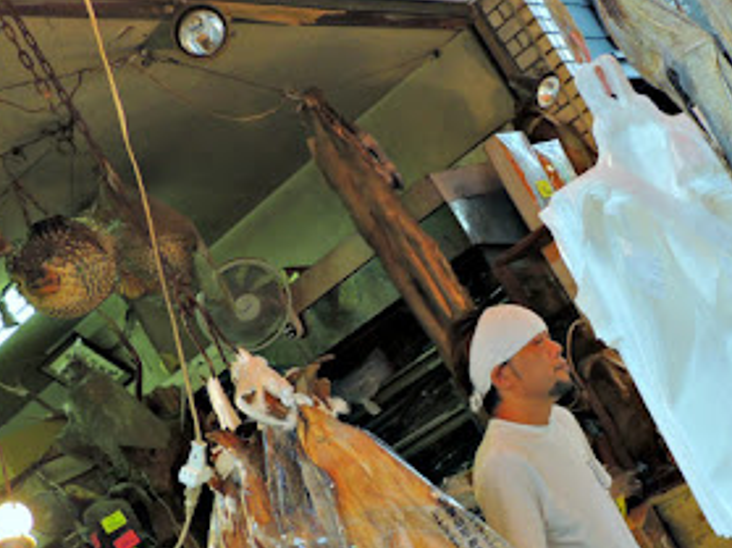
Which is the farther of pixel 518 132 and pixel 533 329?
pixel 518 132

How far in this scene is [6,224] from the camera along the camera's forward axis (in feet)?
21.0

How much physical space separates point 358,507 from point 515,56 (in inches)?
160

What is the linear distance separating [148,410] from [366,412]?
964 mm

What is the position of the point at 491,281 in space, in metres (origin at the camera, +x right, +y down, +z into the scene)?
(0.58, 0.04, 5.70)

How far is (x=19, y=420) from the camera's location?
27.1 ft

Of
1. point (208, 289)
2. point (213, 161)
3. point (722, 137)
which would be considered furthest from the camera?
point (213, 161)

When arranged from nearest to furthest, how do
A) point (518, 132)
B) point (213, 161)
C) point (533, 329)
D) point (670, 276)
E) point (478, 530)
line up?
point (670, 276) < point (478, 530) < point (533, 329) < point (518, 132) < point (213, 161)

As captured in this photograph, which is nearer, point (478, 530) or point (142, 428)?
point (478, 530)

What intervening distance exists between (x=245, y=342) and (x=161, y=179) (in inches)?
81.4

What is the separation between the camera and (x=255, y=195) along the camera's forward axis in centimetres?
790

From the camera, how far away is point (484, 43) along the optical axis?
675 cm

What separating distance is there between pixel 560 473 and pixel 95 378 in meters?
2.36

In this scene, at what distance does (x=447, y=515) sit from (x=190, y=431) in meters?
2.39

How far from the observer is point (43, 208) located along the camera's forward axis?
618cm

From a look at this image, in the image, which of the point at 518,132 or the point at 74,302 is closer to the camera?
the point at 74,302

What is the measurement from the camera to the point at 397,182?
5527 millimetres

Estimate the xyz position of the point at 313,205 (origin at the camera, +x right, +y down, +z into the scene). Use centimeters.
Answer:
(-32, -42, 798)

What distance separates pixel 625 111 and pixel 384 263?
3.49m

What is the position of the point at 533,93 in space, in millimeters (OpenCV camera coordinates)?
(870, -926, 6478)

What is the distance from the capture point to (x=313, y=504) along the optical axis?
10.4 ft

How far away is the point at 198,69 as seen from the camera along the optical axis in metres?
5.96

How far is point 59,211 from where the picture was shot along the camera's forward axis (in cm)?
657
